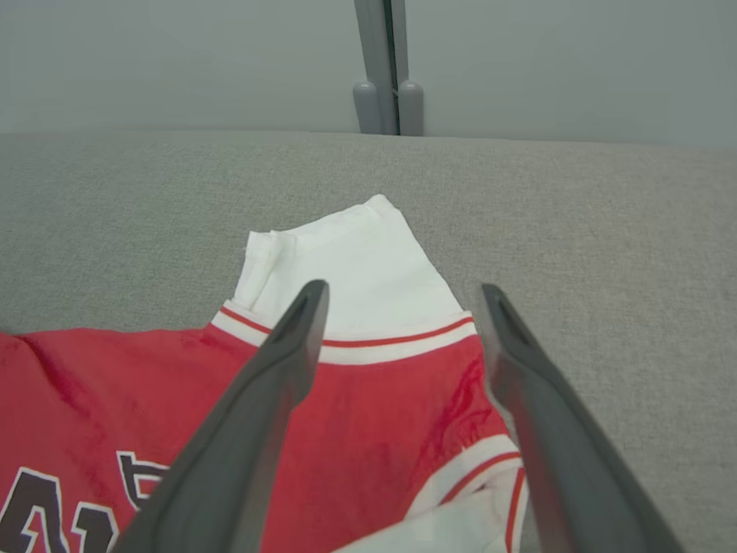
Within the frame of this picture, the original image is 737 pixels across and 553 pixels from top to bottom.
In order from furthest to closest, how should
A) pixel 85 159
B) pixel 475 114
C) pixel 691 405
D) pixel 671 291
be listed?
pixel 475 114 → pixel 85 159 → pixel 671 291 → pixel 691 405

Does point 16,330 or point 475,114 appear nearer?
point 16,330

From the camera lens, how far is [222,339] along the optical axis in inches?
9.13

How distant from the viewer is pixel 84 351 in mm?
243

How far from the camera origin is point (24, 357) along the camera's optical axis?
24.3 centimetres

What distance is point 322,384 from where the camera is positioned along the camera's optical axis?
0.215 metres

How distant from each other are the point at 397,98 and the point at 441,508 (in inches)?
22.50

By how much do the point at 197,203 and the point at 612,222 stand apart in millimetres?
316

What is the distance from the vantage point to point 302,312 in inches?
3.75

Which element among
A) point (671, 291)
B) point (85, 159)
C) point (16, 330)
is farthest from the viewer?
point (85, 159)

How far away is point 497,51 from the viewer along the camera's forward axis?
0.485 m

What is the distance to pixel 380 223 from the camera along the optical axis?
0.883 ft

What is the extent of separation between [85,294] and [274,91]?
0.463 m

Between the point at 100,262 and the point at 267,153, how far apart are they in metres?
0.157

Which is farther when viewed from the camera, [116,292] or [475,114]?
[475,114]

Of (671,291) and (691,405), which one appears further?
(671,291)

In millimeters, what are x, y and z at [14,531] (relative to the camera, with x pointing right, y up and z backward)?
(-187, -135, -204)

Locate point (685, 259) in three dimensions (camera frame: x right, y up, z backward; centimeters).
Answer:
(21.2, 1.1, -22.8)

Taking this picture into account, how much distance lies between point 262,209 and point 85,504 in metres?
0.206

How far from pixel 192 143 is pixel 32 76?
1.918 ft

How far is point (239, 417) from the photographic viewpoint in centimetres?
6.8

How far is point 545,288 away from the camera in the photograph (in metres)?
0.230

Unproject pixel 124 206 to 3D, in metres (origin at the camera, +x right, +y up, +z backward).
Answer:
(-0.198, 0.057, -0.323)
